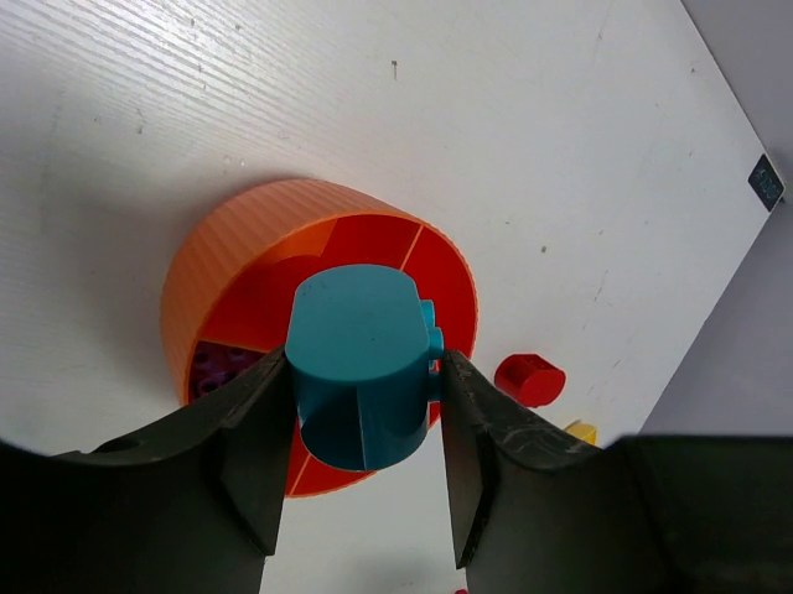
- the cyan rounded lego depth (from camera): 5 in
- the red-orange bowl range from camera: 7 in
